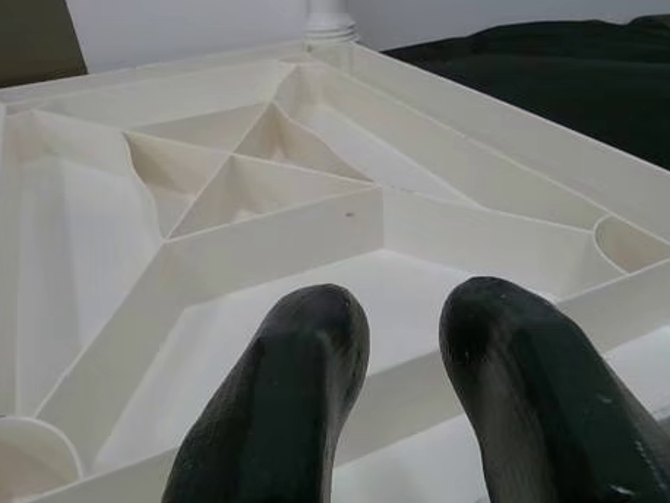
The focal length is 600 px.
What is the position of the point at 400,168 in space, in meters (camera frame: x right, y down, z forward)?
(0.040, -0.051, 0.373)

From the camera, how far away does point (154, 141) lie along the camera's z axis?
0.365 metres

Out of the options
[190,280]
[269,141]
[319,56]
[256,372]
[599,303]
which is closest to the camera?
[256,372]

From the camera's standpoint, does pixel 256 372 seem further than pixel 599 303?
No

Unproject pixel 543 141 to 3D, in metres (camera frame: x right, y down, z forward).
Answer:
(0.113, -0.060, 0.324)

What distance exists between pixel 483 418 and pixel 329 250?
21.3 centimetres

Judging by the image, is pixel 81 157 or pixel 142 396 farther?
pixel 81 157

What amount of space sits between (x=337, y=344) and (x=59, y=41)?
0.546 metres

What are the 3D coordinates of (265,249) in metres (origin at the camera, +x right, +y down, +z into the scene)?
(-0.032, -0.001, 0.280)

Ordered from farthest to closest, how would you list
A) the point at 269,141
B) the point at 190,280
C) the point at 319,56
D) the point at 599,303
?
1. the point at 319,56
2. the point at 269,141
3. the point at 190,280
4. the point at 599,303

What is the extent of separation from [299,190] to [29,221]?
148 mm

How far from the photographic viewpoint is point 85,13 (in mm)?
530

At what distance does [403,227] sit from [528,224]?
0.213ft

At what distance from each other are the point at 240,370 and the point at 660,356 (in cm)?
18.1

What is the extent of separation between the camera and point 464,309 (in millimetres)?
89

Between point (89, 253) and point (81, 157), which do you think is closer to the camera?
point (89, 253)

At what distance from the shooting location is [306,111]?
48.2 centimetres

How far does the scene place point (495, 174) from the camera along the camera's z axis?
31.4 cm

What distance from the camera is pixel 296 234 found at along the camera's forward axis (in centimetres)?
28.3

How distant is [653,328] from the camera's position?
21.1 cm

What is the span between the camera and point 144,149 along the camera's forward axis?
37.1cm

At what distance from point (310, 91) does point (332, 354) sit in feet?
1.496

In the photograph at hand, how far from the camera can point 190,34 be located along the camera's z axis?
562 mm
